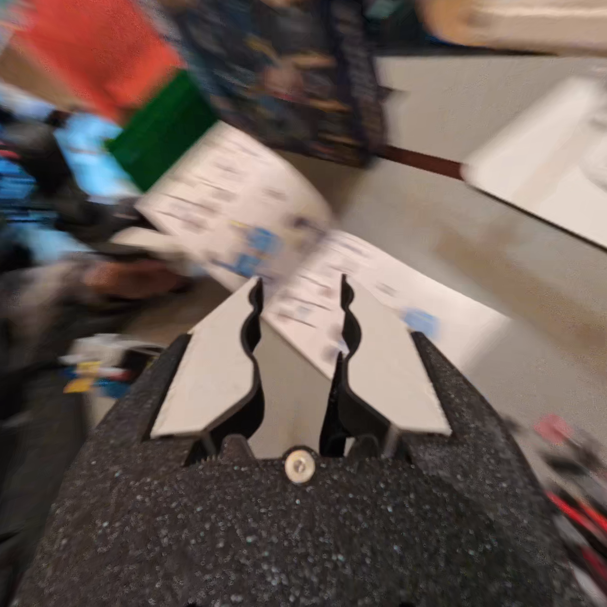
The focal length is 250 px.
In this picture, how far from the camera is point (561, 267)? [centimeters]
19.3 cm
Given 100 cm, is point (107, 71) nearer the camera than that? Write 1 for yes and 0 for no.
1
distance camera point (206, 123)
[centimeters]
48.4 cm
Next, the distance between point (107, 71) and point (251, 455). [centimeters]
78.0 cm
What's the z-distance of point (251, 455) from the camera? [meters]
0.058 m
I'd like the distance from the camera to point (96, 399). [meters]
0.351 m
